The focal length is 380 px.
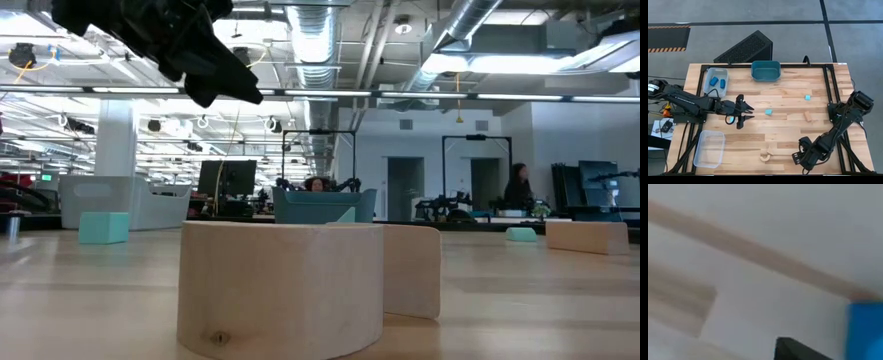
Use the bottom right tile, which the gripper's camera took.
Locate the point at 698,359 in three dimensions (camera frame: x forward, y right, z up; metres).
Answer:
(0.182, -0.033, -0.043)

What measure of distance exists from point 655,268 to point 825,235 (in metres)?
0.072

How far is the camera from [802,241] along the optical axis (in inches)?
6.11

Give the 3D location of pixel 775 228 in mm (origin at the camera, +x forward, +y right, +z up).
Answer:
(153, 3, 17)

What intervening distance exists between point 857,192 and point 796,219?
22mm

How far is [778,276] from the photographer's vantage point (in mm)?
162

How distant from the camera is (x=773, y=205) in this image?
149 mm

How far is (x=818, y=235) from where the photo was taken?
6.06 inches

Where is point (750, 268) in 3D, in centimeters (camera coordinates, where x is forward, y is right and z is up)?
(16.1, -0.7, 0.1)

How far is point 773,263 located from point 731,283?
0.064 ft

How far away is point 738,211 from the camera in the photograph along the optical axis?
150mm

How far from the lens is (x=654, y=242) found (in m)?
0.156

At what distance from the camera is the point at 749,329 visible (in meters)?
0.173

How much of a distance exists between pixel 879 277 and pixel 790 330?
0.042m

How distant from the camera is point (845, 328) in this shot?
0.171 meters

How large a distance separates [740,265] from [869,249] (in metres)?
0.049

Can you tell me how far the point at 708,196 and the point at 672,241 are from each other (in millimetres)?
25

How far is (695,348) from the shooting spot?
0.179 m
